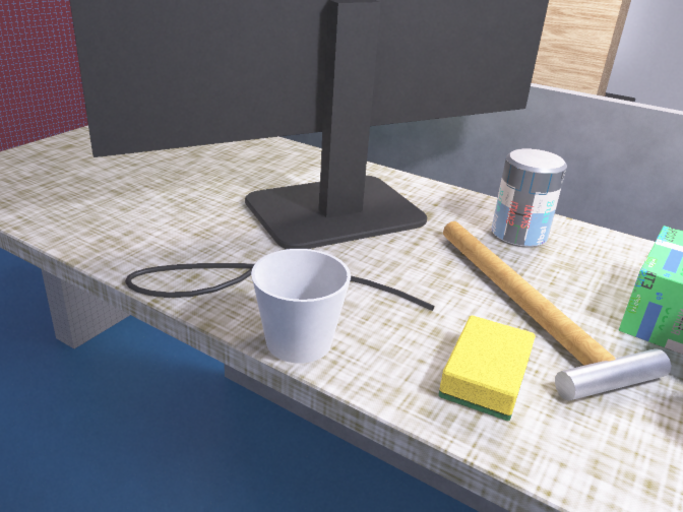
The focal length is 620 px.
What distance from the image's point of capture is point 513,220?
2.621 ft

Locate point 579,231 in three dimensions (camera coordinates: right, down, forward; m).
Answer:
(0.327, -0.034, 0.866)

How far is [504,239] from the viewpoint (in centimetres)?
81.7

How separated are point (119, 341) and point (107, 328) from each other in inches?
3.14

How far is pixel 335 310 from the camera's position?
0.565m

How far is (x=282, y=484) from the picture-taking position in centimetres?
149.9

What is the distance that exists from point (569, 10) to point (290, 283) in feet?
5.040

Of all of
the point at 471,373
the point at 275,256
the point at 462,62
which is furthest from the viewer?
the point at 462,62

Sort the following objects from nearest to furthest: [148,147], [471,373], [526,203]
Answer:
[471,373] → [148,147] → [526,203]

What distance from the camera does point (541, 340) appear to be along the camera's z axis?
0.644 m

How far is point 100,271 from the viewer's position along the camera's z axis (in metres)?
0.702

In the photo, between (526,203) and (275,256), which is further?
(526,203)

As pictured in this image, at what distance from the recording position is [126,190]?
35.10 inches

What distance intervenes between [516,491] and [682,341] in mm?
273

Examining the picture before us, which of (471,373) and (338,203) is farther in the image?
(338,203)

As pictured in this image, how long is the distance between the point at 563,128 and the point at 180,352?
132.5 cm

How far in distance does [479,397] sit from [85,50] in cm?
51.2

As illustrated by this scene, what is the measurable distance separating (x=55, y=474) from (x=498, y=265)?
4.141 feet

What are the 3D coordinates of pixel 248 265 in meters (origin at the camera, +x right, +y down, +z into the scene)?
(-0.109, 0.011, 0.723)

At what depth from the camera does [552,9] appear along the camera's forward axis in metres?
1.806

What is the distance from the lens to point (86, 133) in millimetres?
1082

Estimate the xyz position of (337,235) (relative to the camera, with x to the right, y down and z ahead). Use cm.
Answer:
(-0.5, -2.7, 79.2)
